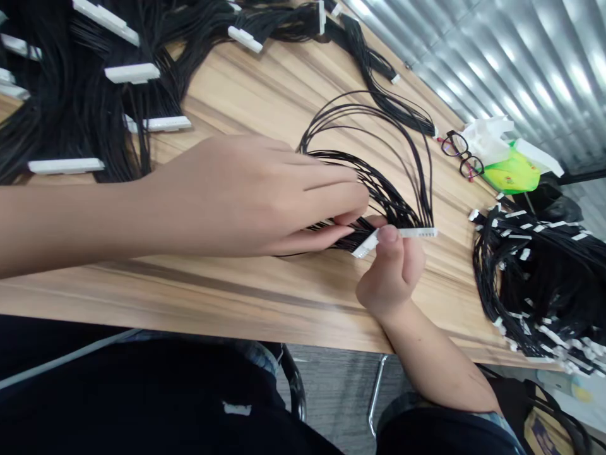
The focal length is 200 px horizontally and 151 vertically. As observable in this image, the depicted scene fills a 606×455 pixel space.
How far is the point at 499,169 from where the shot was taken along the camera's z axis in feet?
1.181

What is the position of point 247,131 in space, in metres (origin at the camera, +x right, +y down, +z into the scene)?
(-0.054, -0.126, 0.203)

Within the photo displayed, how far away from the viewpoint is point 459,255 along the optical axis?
1.051ft

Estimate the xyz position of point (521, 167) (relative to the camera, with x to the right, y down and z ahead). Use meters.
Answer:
(0.436, -0.160, 0.349)

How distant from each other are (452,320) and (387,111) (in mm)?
443

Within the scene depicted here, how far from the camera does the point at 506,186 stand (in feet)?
1.275

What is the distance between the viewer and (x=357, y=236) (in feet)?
0.470

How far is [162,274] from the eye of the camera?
0.165m

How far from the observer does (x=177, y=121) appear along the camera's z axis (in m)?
0.169

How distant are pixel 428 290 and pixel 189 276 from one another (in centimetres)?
30.1

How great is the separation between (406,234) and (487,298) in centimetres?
35.7

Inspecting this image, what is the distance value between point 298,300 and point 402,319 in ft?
0.317

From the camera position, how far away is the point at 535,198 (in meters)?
0.421

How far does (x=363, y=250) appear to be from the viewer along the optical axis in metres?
0.133

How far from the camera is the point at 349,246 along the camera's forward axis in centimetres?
14.0

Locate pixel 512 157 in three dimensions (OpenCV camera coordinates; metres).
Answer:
(0.404, -0.179, 0.338)
